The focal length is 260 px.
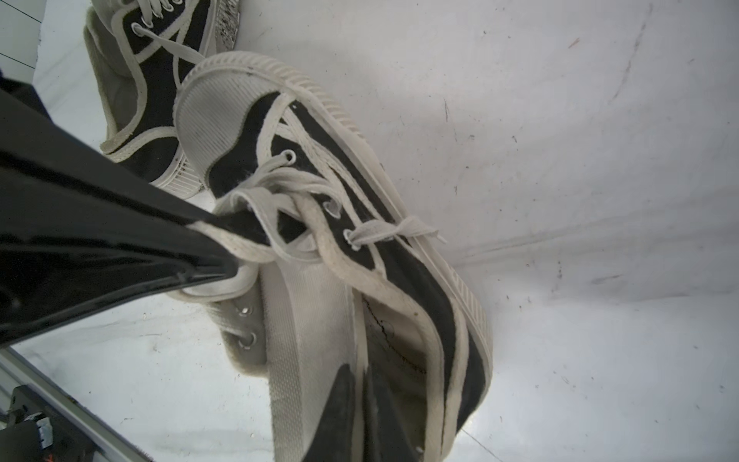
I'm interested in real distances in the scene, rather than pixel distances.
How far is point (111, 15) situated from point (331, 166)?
23.9 cm

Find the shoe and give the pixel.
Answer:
[384, 240]

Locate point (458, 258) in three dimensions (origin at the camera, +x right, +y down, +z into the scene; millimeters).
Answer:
(72, 19, 189)

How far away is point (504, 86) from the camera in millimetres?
187

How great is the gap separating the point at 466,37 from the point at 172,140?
26.2 cm

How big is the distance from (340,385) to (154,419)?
1.091 ft

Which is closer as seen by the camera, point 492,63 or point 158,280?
point 158,280

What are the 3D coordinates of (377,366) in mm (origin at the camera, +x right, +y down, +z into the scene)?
(9, 63, 129)

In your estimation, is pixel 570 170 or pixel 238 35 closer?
pixel 570 170

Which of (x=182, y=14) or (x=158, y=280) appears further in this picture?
(x=182, y=14)

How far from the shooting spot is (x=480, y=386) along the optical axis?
138 mm

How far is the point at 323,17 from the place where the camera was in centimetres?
24.6

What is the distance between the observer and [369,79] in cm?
22.3

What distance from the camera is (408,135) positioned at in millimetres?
208

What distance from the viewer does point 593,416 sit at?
15.6 cm

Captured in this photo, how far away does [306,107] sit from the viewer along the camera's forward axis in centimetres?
12.7

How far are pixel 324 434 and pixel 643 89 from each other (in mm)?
245

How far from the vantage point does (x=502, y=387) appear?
17.3 cm
